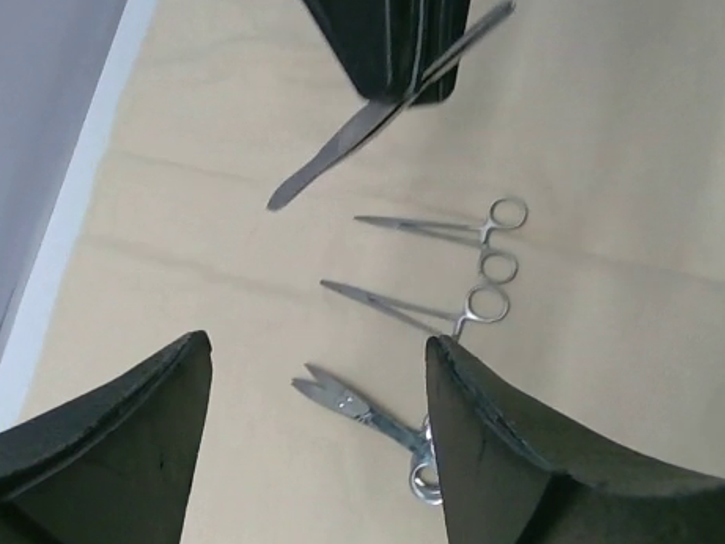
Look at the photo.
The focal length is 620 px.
Please report the distance between the lens and pixel column 342, row 16.
=> 14.9 cm
Is it pixel column 318, row 428 or pixel column 703, row 277 that's farther from the camera?
=> pixel column 318, row 428
Pixel column 274, row 253 is how far from the camera?
=> 48.8 cm
the depth at pixel column 334, row 263?
=> 46.2 cm
Which has the lower depth value, pixel column 706, row 313 or pixel column 464, row 255?
=> pixel column 706, row 313
Between pixel column 342, row 16 and pixel column 318, row 428, what's the distance?
=> 34.2 cm
